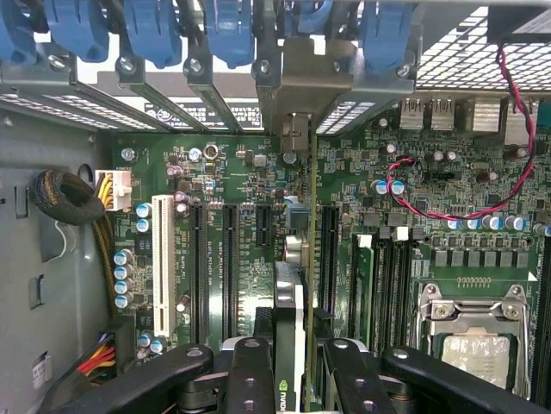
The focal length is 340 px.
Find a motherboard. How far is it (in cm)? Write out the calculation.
Pixel: (446, 288)
Edges: (114, 220), (544, 260)
Apparent size = √((544 − 114)² + (260 − 220)²) = 432 px
Physical size ≈ 27.5 cm
Distance from the camera = focal length × physical size / apparent size = 340 × 27.5 / 432 = 21.6 cm
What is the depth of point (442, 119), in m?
0.19
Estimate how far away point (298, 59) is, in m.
0.10
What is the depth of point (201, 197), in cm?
21.1
